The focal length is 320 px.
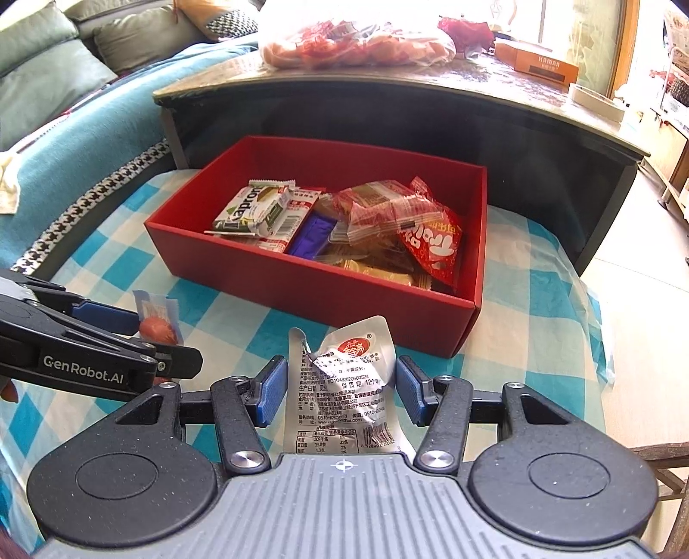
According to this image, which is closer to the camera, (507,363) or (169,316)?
(169,316)

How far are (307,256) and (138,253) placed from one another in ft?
0.701

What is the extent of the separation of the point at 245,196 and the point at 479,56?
0.532 meters

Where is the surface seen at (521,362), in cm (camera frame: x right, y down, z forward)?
(14.4, 5.8, 22.6)

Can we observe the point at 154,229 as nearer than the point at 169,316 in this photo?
No

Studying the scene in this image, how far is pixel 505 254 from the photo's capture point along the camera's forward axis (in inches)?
11.62

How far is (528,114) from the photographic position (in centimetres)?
24.4

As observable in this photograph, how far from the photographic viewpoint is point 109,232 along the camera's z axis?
352mm

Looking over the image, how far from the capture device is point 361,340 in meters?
0.144

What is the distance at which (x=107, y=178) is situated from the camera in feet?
1.128

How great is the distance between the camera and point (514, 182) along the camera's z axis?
1.042ft

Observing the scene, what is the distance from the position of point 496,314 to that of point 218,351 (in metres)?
0.237

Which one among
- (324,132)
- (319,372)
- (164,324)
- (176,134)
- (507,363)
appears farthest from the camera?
(176,134)

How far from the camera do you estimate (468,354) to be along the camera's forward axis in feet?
0.773

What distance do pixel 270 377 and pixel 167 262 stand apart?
23.6 centimetres

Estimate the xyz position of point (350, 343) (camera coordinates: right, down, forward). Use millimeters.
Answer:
(4, 24, 144)

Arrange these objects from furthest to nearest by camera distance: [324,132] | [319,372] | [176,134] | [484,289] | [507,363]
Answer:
[176,134], [324,132], [484,289], [507,363], [319,372]

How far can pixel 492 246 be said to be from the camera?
303mm

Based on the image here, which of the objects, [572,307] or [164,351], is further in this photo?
[572,307]

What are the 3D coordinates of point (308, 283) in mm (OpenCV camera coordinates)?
(-24, -5, 223)

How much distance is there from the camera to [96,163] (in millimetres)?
321

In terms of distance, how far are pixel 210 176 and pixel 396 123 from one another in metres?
0.209

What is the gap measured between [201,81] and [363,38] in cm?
22.1
